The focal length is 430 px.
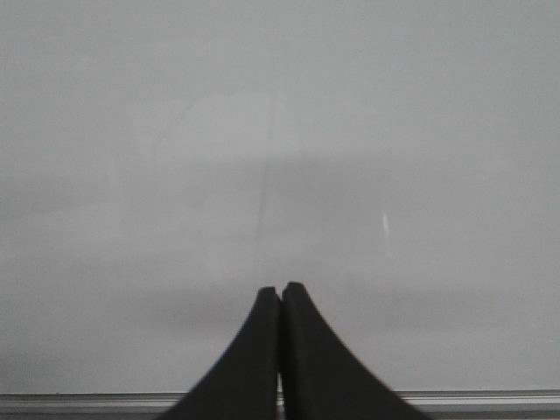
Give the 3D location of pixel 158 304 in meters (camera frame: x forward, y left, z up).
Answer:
(0.297, 0.086, -0.072)

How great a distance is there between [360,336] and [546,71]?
0.650 ft

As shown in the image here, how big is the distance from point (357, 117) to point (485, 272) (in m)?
0.131

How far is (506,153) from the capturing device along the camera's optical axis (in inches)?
10.36

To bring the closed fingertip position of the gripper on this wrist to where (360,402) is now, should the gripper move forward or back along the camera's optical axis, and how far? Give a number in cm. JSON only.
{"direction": "back", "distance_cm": 5.3}

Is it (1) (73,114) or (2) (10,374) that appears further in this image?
(2) (10,374)

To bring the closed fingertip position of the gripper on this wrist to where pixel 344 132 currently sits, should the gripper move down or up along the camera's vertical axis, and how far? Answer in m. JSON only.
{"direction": "up", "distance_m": 0.074}

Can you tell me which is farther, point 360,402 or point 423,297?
point 423,297

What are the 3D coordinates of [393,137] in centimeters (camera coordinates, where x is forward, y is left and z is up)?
(26.4, -6.8, 3.9)

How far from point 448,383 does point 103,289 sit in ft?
0.806

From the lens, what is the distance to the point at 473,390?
290 millimetres

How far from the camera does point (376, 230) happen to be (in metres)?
0.277

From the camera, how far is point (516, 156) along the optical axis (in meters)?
0.263

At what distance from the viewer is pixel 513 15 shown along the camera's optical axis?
240 millimetres

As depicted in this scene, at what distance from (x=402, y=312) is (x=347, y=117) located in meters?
0.135

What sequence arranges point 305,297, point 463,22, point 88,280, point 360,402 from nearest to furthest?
point 360,402 < point 305,297 < point 463,22 < point 88,280

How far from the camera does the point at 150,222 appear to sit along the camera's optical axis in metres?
0.284

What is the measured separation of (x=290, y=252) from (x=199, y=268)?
6.3cm

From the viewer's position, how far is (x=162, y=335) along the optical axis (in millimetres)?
300

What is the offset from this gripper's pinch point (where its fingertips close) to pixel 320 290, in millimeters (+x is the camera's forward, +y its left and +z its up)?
(167, -24, -28)

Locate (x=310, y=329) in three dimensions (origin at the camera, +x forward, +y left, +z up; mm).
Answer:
(88, -5, -26)

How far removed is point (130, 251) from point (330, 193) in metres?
0.140

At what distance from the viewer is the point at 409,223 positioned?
275mm

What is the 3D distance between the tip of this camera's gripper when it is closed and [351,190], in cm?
16.6

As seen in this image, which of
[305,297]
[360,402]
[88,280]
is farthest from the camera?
[88,280]

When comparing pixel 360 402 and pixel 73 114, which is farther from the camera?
pixel 73 114

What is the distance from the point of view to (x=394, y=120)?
262 millimetres
